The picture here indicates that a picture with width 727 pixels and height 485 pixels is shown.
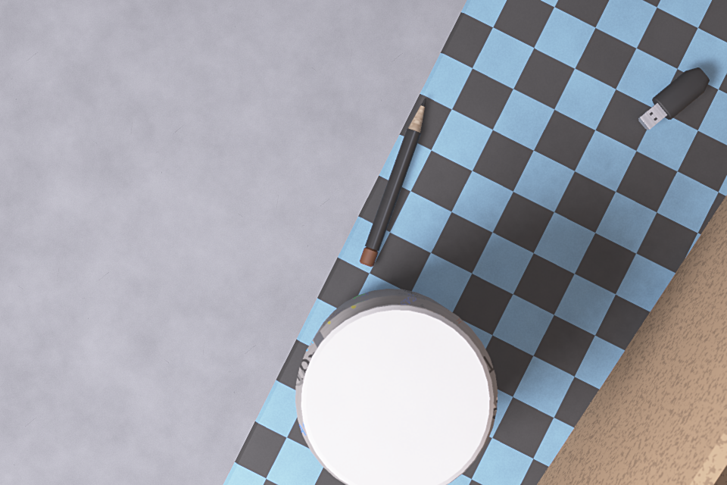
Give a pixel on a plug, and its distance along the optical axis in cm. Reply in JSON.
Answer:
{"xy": [675, 97], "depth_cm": 67.8}

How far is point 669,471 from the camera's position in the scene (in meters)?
0.50

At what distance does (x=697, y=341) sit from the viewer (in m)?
0.57

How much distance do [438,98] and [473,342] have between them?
0.17 metres

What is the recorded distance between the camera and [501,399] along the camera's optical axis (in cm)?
68.9

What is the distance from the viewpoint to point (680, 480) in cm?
48.1

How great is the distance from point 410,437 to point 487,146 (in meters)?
0.19

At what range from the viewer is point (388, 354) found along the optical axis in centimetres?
55.6

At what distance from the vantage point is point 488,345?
2.260 ft

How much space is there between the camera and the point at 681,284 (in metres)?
0.66

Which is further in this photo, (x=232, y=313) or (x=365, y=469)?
(x=232, y=313)

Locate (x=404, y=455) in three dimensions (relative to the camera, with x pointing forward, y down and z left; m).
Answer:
(0.556, 0.090, -0.017)

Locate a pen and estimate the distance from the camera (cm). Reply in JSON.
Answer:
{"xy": [392, 189], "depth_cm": 68.2}

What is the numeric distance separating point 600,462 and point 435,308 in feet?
0.35

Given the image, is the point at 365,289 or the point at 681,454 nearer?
the point at 681,454

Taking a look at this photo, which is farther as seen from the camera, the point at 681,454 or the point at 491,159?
the point at 491,159

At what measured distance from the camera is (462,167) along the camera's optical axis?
69.0 centimetres

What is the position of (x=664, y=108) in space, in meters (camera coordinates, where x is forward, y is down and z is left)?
(0.679, -0.069, -0.155)

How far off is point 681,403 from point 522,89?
0.21 m
